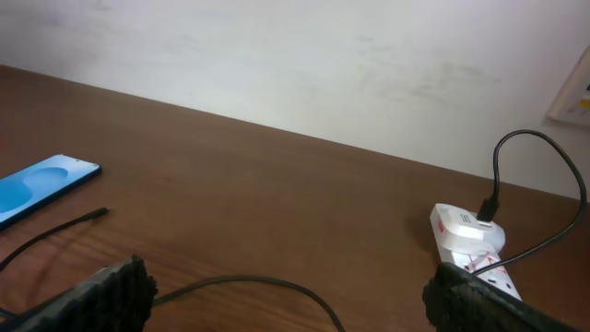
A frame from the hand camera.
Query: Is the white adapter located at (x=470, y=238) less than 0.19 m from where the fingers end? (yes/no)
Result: no
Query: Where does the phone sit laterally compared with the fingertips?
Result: 0.309 m to the left
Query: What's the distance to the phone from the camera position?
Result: about 0.349 m
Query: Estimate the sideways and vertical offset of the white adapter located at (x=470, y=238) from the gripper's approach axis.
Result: 0.197 m to the right, then 0.140 m down
